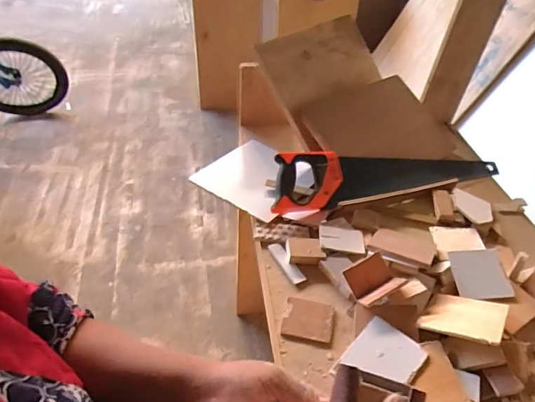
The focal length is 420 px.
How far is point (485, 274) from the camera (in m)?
0.672
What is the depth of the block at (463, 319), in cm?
59.6
